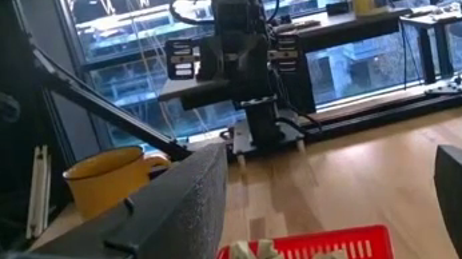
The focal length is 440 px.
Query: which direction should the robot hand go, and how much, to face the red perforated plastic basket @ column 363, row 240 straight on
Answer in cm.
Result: 4.7 to the right, then 19.9 down
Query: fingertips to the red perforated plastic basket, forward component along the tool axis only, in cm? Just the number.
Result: 20.6
